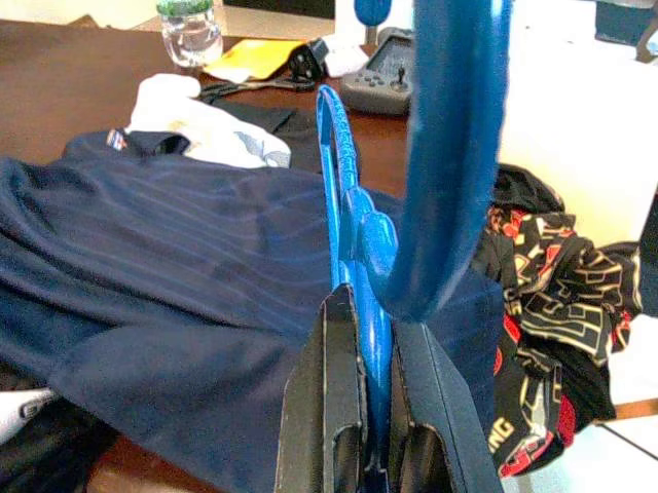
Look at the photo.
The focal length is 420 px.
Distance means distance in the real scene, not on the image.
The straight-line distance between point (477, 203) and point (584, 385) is 62.1cm.
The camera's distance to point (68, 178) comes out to 27.2cm.
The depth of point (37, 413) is 20.8cm.
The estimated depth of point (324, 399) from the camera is 6.8cm.
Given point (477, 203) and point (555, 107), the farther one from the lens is point (555, 107).
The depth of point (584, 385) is 55.0cm.
